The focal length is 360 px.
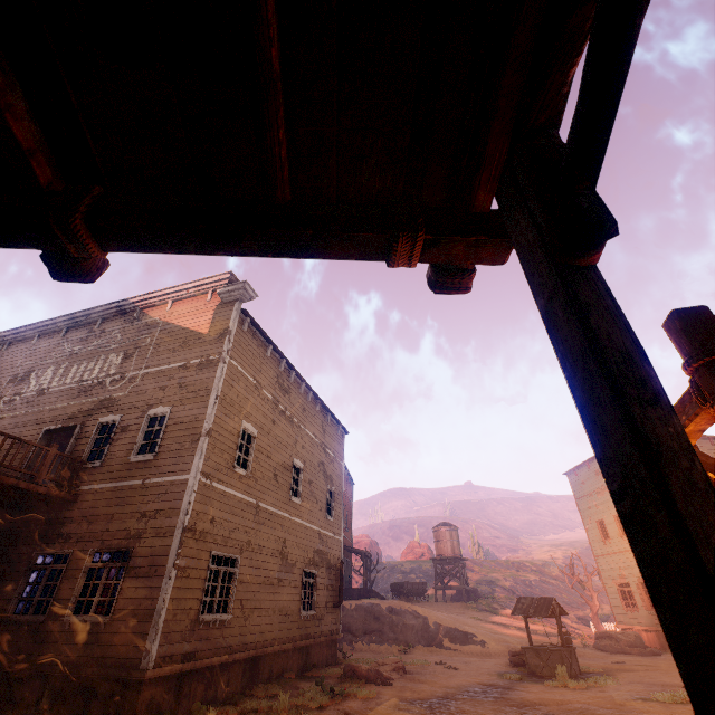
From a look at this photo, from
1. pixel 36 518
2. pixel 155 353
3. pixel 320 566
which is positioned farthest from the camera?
pixel 320 566

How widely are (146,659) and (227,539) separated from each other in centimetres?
322

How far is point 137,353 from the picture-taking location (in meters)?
13.5

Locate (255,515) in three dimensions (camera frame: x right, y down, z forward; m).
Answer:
(-3.44, 5.32, 12.04)

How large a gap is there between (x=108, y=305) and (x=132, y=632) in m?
12.7

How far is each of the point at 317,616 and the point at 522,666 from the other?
865 centimetres

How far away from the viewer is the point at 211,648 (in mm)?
9211

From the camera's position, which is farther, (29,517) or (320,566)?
(320,566)

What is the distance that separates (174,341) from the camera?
43.4ft

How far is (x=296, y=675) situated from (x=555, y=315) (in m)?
16.8

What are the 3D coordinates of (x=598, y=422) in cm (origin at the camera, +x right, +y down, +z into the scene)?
(62, 17, 91)

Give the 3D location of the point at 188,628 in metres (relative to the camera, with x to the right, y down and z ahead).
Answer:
(-4.08, 6.54, 8.62)

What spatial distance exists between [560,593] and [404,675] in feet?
132

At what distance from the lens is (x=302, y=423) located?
1683 centimetres

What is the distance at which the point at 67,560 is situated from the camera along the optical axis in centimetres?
941

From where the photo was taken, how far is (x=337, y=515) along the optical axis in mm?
19125

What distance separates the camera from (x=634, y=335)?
96 cm

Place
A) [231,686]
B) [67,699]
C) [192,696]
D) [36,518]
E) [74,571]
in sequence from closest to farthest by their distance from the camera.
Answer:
[67,699] < [192,696] < [74,571] < [231,686] < [36,518]

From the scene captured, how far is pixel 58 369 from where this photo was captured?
1455 cm

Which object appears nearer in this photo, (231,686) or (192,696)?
(192,696)

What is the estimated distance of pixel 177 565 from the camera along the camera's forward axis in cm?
860

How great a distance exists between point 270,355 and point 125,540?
7.85 m

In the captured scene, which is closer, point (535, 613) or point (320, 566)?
point (535, 613)
